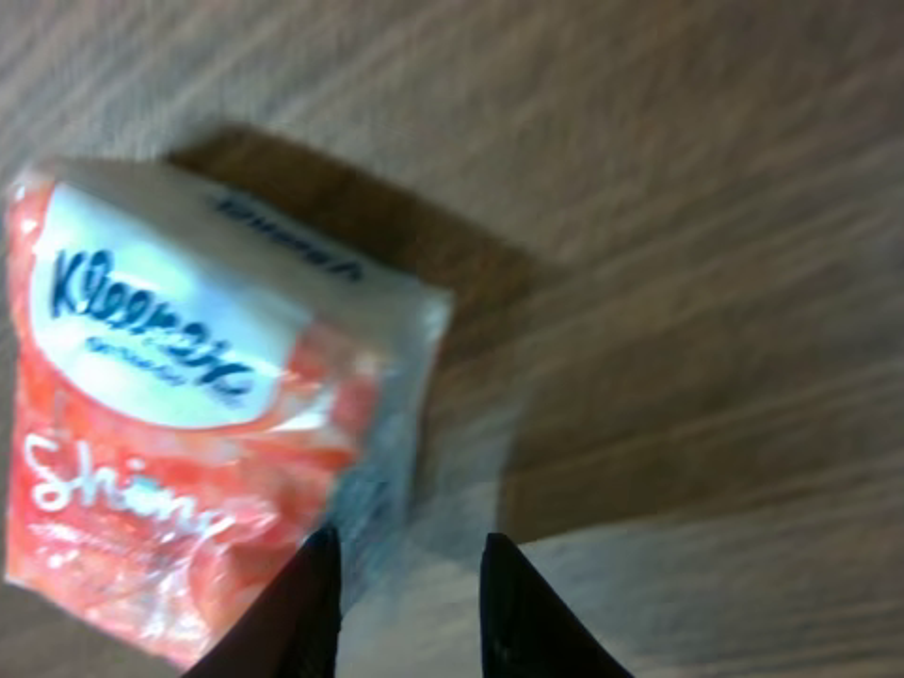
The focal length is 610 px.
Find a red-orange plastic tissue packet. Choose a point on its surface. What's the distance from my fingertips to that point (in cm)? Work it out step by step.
Where the fingertips would meet: at (408, 562), depth ≈ 9.5 cm
Red-orange plastic tissue packet: at (230, 345), depth ≈ 7.8 cm
Ahead = object depth − fingertip depth = 7.8 − 9.5 = -1.7 cm
Right of the fingertips ≈ -2.3 cm
Down from the fingertips ≈ -3.4 cm
Distance = √(ahead² + right² + down²) = √((-1.7)² + (-2.3)² + (-3.4)²) = 4.4 cm
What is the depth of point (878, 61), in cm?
6.5
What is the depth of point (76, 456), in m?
0.094
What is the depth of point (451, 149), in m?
0.081
